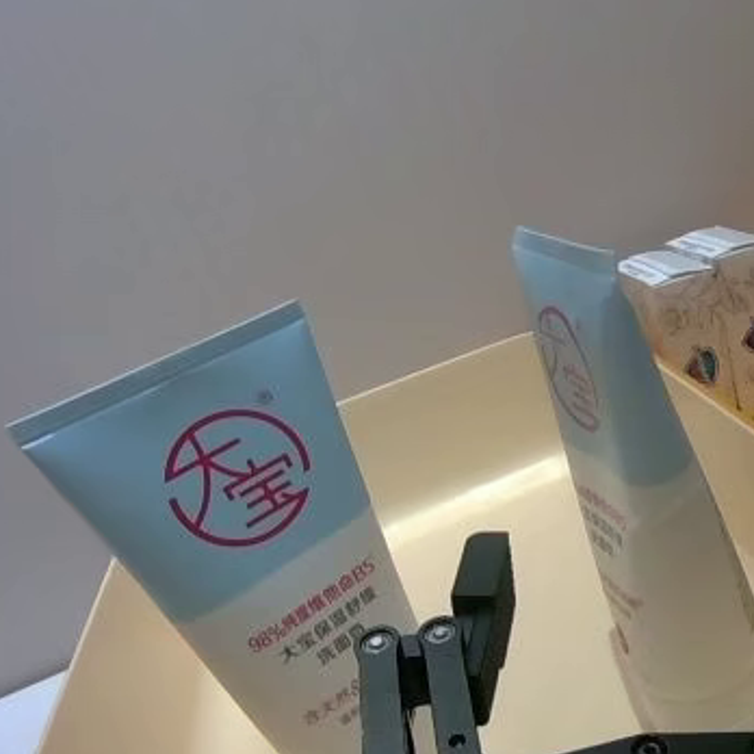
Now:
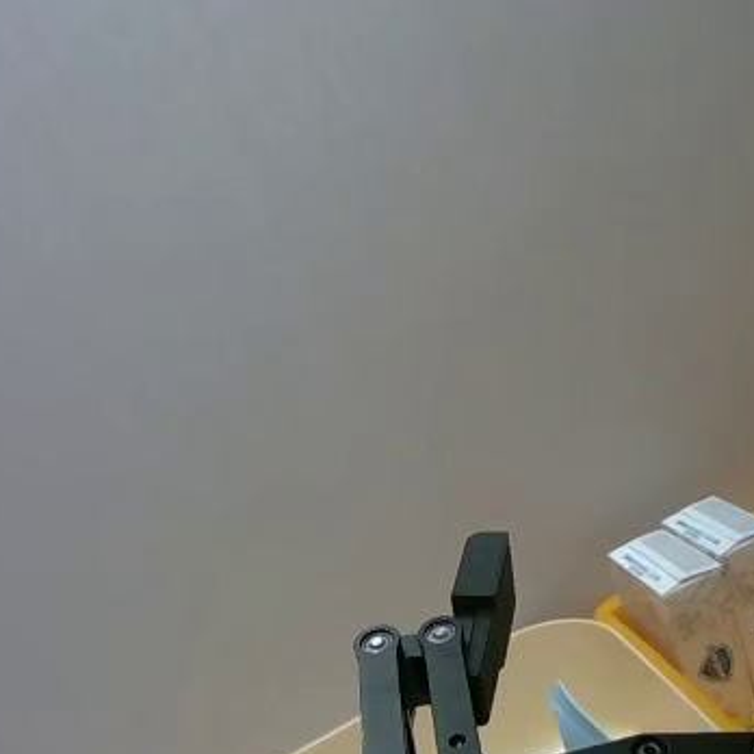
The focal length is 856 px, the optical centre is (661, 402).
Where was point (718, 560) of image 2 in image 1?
[710, 263]
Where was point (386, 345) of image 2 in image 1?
[407, 26]
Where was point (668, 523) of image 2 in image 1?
[672, 243]
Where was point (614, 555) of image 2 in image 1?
[619, 266]
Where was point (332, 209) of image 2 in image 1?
out of view
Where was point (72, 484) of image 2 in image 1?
[110, 116]
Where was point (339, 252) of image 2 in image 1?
out of view
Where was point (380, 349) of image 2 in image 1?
[401, 29]
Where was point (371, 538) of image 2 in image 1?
[385, 219]
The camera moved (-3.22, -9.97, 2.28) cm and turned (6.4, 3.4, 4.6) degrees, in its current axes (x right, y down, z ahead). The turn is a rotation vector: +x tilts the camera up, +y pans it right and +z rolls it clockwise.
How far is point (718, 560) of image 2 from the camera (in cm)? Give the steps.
Match in image 1: (710, 263)
Lens distortion: small
Corrected for the turn = (710, 263) rotated by (-6.4, -3.4, -4.6) degrees = (652, 358)
Disparity in y = 358 - 560 = -202 px
Pixels from centre = 358 - 402 = -44 px
Depth = (focal length * move down - pixels from centre * move ahead) / disparity = (856 * (-9.97) - (-44) * 2.28) / (-202) = (-8534.32 - (-100.32)) / (-202) = -8434 / (-202) = 41.8 cm
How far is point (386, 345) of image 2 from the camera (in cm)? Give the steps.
Match in image 1: (407, 26)
Lens distortion: small
Corrected for the turn = (407, 26) rotated by (-6.4, -3.4, -4.6) degrees = (337, 152)
Disparity in y = 152 - 345 = -193 px
Pixels from centre = 152 - 402 = -250 px
Depth = (focal length * move down - pixels from centre * move ahead) / disparity = (856 * (-9.97) - (-250) * 2.28) / (-193) = (-8534.32 - (-570)) / (-193) = -7964.32 / (-193) = 41.3 cm
